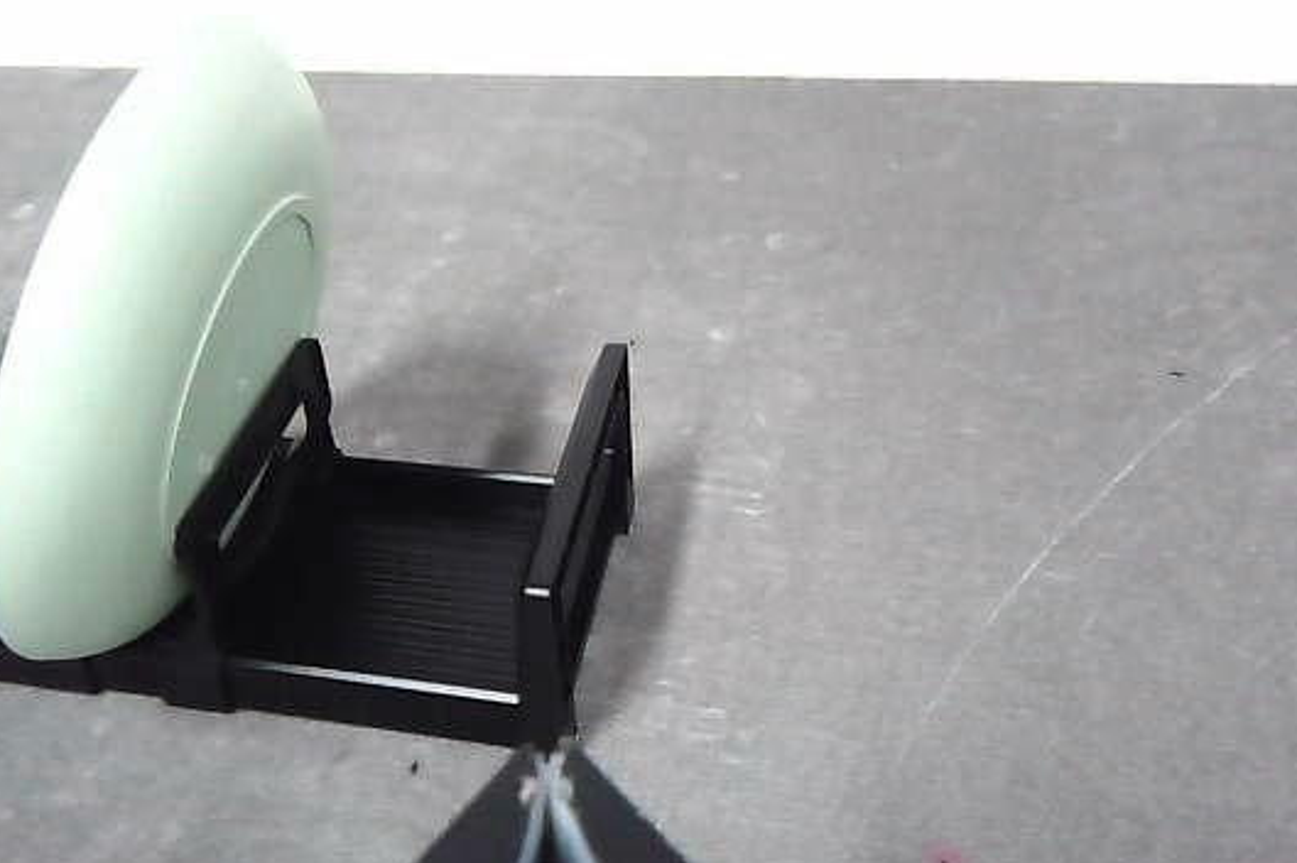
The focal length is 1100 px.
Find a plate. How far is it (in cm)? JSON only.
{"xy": [172, 288], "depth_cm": 26.2}
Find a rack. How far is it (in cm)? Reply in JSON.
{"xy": [364, 589], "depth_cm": 39.5}
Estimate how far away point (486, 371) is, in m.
0.49
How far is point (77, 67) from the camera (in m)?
0.78
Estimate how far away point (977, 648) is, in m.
0.36
